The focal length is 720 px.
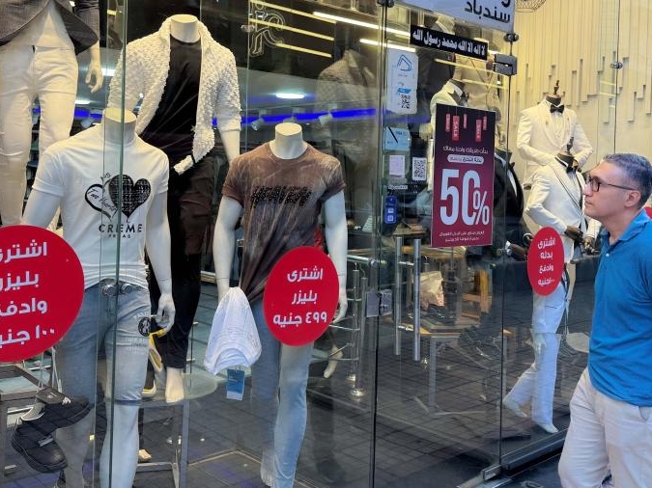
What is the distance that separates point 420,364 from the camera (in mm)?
3786

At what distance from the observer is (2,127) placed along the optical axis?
6.53 ft

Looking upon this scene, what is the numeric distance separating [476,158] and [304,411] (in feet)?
5.18

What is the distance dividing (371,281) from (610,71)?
2.76 m

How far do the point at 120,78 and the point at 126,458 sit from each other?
114cm

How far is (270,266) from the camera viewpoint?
8.47 feet

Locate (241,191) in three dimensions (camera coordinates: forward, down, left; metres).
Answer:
(2.51, -0.18, 0.29)

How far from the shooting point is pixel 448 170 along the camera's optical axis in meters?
3.38

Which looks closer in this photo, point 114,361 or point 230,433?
point 114,361

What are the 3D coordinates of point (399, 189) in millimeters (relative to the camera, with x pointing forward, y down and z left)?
(3241, -248, -333)

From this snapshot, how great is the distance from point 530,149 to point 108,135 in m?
2.58

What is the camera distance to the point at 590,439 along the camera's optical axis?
243 cm

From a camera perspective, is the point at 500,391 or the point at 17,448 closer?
the point at 17,448

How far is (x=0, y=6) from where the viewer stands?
79.2 inches

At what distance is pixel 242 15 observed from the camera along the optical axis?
8.77ft

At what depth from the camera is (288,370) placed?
2658 millimetres

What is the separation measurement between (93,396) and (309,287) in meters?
0.85

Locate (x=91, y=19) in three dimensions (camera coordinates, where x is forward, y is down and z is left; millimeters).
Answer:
(2158, -677, 706)

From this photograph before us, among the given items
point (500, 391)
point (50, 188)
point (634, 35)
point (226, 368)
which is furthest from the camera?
point (634, 35)

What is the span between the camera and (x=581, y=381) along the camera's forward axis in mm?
2582

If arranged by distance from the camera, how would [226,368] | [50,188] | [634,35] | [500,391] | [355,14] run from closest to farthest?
[50,188] → [226,368] → [355,14] → [500,391] → [634,35]

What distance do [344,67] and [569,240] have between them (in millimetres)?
1857

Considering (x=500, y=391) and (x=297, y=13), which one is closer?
(x=297, y=13)
